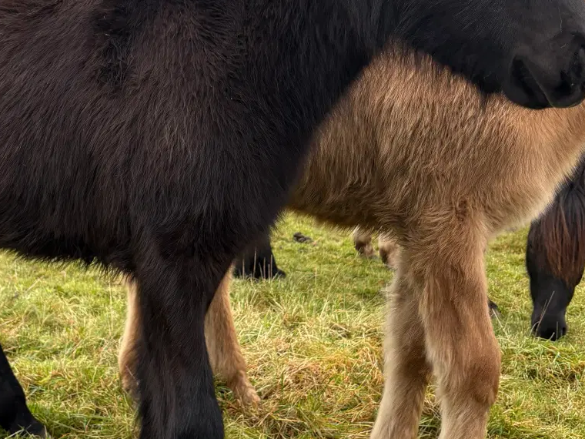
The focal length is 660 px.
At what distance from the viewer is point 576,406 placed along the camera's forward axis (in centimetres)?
384

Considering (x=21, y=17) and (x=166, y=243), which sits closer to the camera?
(x=166, y=243)

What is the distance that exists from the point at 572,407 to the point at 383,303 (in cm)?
186

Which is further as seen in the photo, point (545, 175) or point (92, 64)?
point (545, 175)

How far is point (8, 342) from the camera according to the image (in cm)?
407

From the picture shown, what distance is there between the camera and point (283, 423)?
3.31 m

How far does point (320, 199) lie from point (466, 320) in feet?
2.65

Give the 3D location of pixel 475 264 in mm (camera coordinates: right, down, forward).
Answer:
(704, 169, 2699)

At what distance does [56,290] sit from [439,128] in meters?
3.48

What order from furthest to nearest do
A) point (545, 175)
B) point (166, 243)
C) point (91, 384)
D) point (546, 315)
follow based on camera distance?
point (546, 315), point (91, 384), point (545, 175), point (166, 243)

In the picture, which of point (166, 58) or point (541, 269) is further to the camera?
point (541, 269)

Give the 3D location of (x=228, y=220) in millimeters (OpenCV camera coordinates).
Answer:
(-184, 3, 1884)

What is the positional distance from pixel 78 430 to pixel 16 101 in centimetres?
175

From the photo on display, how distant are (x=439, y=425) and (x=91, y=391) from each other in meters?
1.81

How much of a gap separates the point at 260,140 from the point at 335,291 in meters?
3.92

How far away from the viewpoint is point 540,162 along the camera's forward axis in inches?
110

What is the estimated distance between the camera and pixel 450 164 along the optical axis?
108 inches

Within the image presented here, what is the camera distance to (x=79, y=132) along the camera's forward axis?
199 cm

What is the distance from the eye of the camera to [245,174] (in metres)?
1.89

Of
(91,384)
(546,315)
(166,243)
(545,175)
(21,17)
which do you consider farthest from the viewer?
(546,315)

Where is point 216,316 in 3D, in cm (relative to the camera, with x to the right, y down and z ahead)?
(-41, 52, 360)

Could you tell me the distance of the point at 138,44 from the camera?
1962 mm

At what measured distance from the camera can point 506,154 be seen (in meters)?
2.73
